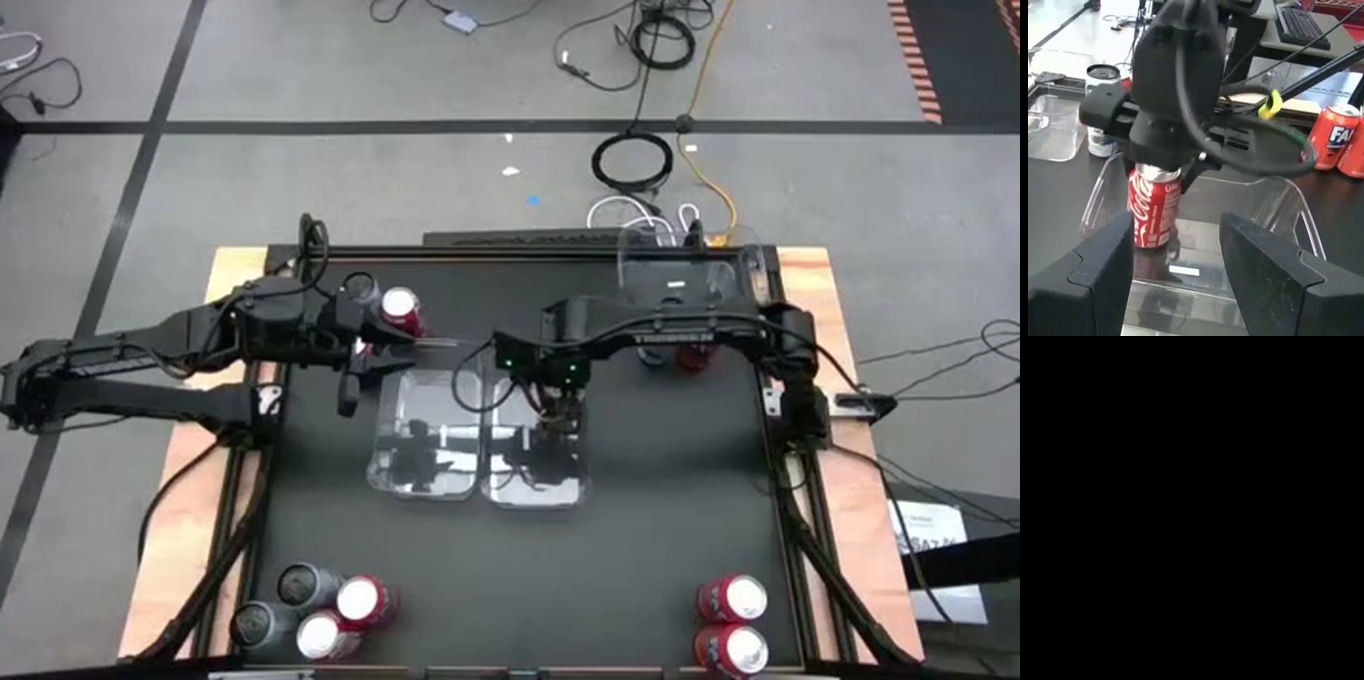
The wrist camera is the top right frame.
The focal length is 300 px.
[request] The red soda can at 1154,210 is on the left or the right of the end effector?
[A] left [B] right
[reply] [A] left
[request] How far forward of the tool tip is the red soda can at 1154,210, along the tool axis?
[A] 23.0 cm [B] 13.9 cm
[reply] [A] 23.0 cm
